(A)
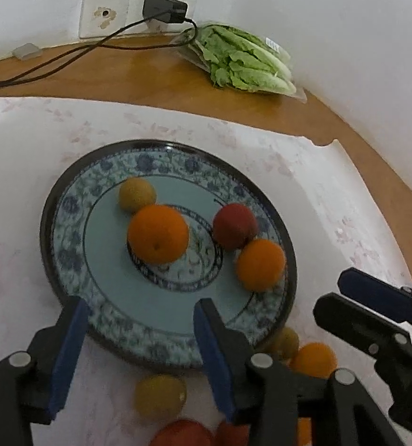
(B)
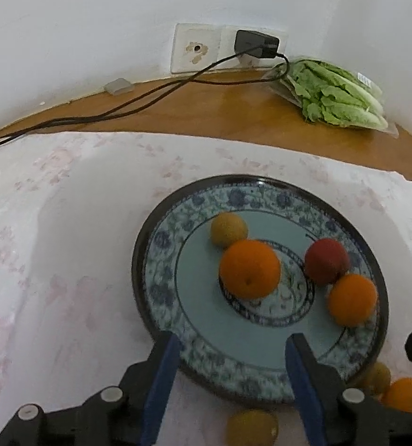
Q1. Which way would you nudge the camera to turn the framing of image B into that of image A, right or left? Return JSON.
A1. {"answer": "right"}

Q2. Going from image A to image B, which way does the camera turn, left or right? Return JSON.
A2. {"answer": "left"}

